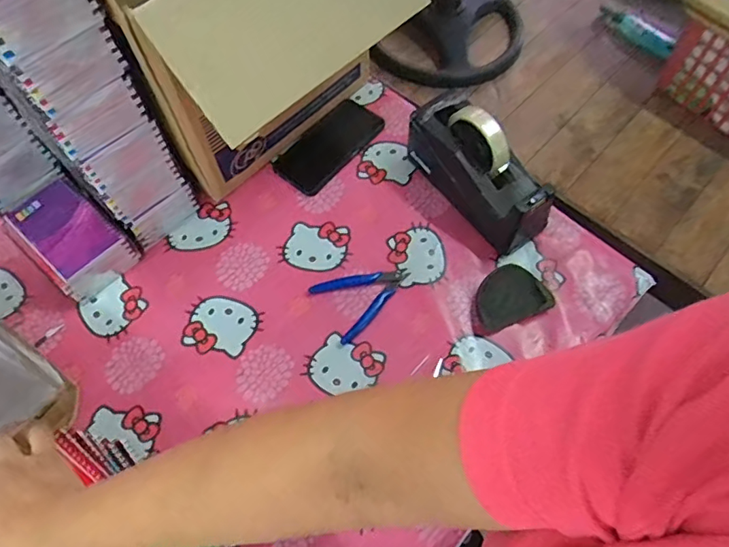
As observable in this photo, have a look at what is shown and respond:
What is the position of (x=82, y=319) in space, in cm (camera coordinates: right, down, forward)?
(-34.0, 5.5, 64.7)

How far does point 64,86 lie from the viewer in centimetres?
48.8

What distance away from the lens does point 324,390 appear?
0.611 meters

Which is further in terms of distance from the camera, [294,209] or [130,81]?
[294,209]

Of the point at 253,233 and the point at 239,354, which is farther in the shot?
the point at 253,233

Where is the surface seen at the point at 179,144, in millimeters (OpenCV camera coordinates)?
(-215, -150, 623)

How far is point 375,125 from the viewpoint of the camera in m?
0.776

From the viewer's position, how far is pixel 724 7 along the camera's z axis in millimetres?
1003

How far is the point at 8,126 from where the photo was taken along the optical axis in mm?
602

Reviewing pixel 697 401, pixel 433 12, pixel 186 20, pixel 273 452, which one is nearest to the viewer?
pixel 697 401

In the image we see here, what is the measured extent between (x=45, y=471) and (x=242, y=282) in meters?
0.304

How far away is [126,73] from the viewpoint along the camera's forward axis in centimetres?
52.0

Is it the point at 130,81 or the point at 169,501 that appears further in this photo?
the point at 130,81

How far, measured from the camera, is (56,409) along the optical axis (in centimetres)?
59.2

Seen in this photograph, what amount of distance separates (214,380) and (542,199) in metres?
0.433

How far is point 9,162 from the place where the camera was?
2.039 feet

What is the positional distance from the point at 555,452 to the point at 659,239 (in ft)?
3.377

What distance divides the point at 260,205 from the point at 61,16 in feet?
1.050

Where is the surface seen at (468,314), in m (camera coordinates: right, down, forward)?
(0.126, 0.050, 0.644)

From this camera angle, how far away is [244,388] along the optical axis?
0.615 meters

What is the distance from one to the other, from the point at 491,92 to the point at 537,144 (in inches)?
7.37

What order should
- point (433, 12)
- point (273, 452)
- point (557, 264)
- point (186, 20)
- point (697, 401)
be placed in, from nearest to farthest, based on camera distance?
point (697, 401) → point (273, 452) → point (186, 20) → point (557, 264) → point (433, 12)

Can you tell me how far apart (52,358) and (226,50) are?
40.3 centimetres
